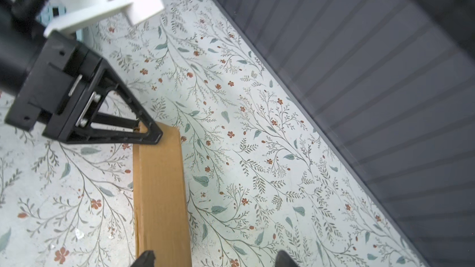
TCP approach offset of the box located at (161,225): 7 centimeters
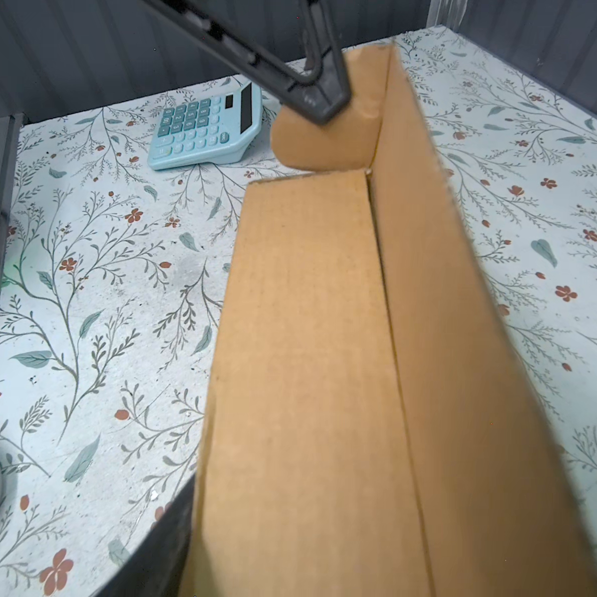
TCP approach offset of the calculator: 39 centimeters
